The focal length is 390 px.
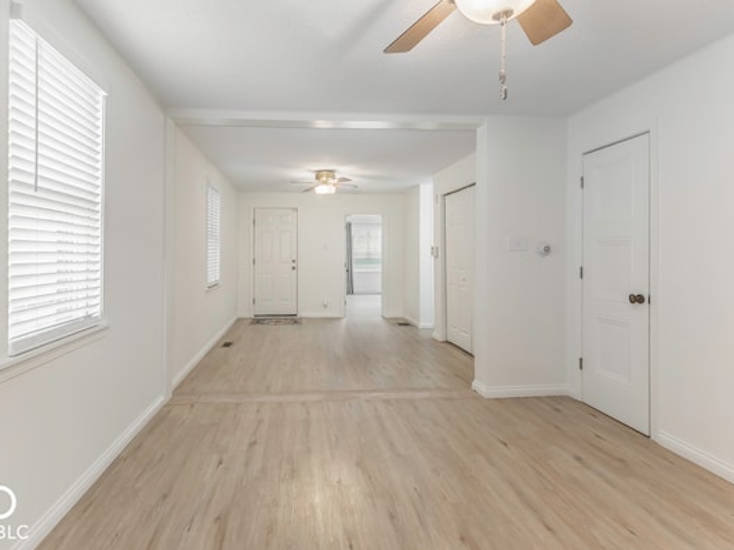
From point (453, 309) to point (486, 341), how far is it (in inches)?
74.5

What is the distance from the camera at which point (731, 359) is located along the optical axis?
2.28 m

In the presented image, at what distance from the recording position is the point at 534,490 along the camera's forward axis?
2103mm

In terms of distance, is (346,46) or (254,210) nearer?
(346,46)

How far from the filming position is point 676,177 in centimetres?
257

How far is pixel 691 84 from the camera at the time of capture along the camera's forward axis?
2.46 meters

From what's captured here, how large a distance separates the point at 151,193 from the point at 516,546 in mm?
3037

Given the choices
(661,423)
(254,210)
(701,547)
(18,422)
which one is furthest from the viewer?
(254,210)

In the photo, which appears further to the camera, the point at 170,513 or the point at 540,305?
the point at 540,305

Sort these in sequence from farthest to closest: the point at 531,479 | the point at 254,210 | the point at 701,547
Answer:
the point at 254,210 > the point at 531,479 > the point at 701,547

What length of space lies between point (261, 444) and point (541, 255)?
2.74m

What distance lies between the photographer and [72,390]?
5.98 ft

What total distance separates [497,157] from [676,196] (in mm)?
1294

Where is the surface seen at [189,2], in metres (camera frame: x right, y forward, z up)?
(-0.85, 1.79, 1.31)

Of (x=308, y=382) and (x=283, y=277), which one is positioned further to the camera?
(x=283, y=277)

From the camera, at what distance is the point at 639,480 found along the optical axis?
223 centimetres

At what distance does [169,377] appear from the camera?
3.15 meters

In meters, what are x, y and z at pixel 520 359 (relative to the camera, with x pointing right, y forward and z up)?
(1.33, 3.51, -0.73)

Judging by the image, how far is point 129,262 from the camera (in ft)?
7.99

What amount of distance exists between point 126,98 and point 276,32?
3.65 ft

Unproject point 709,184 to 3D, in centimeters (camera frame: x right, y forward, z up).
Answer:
(198, 238, 53)

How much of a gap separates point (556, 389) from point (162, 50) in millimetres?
3936

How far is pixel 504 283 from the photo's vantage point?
3.47 m
